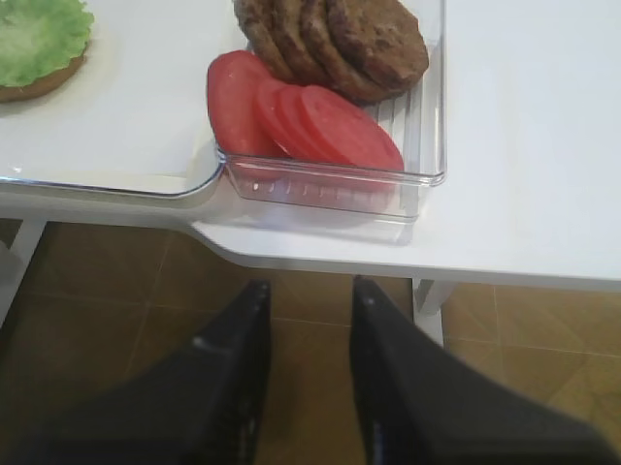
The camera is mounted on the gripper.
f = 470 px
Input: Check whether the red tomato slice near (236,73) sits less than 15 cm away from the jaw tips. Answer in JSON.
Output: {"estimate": false}
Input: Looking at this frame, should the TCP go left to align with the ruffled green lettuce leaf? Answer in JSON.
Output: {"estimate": true}
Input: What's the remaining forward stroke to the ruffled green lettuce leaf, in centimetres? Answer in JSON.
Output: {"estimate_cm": 29.5}
